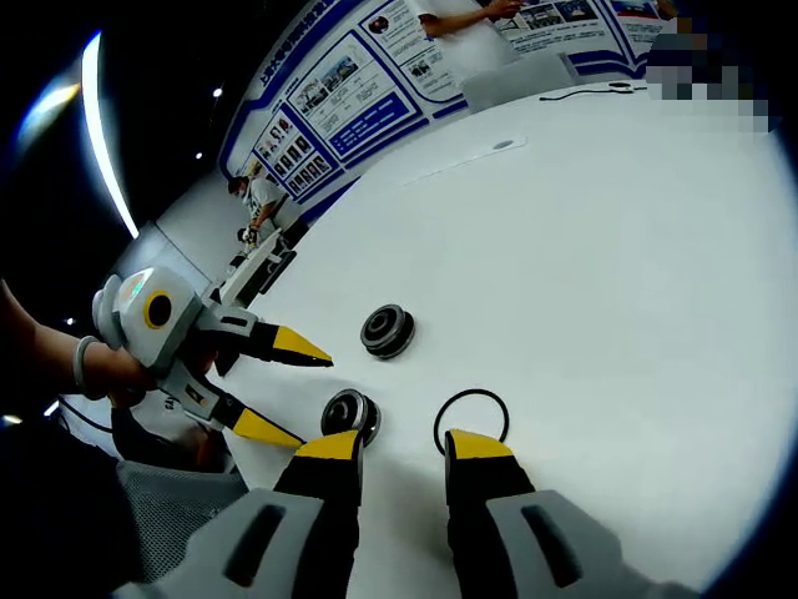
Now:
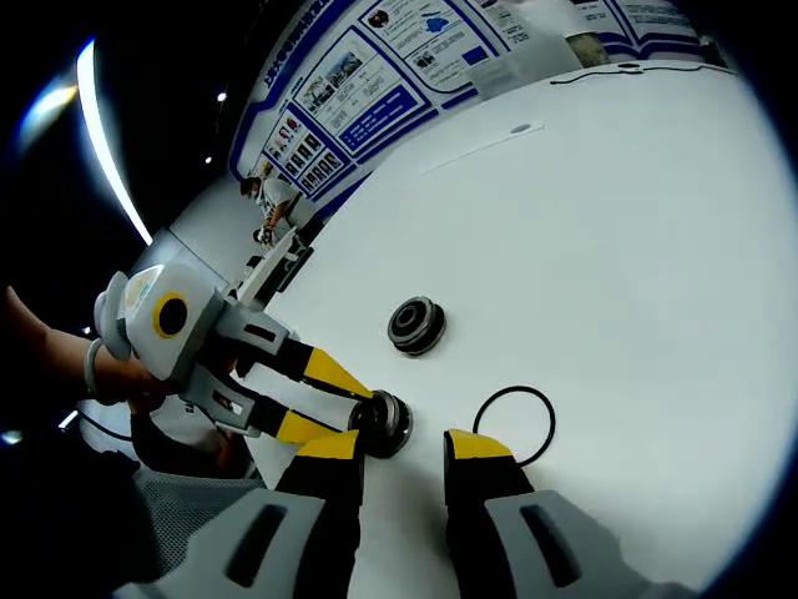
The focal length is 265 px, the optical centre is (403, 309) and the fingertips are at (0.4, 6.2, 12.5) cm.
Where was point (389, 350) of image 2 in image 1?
[361, 352]
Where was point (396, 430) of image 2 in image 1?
[363, 427]
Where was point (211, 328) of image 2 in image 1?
[192, 325]
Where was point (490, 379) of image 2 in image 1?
[452, 382]
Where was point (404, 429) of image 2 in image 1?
[371, 427]
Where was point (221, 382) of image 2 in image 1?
[195, 379]
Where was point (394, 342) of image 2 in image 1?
[366, 346]
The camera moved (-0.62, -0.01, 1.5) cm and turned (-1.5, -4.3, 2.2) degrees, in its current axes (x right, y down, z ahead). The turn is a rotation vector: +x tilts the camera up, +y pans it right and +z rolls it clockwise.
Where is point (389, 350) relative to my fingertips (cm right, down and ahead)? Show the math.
In image 1: (361, 352)
Lens distortion: small
Without the rotation = (361, 352) rotated by (1.5, 4.3, -2.2) degrees = (383, 346)
Disparity in x = 383 - 389 = -6 px, too small to triangulate
Depth ≈ 21.4 cm
Right of the camera = (x - centre x) × depth / focal length = (389 - 403) × 21.4 / 265 = -1.1 cm
Down from the camera = (y - centre y) × depth / focal length = (350 - 309) × 21.4 / 265 = 3.3 cm
Offset = (right, down, depth) - fingertips = (-1.1, 3.3, 21.4) - (0.4, 6.2, 12.5) = (-1.5, -2.9, 8.9) cm
Between the fingers? no
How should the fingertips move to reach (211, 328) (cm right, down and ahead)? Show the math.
In image 1: (192, 325)
Lens distortion: too large to triangulate
Depth ≈ 15.0 cm
Right of the camera ≈ -13.6 cm
Down from the camera ≈ 1.4 cm
Offset = (right, down, depth) - fingertips = (-13.6, 1.4, 15.0) - (0.4, 6.2, 12.5) = (-14.0, -4.8, 2.5) cm
Between the fingers? no
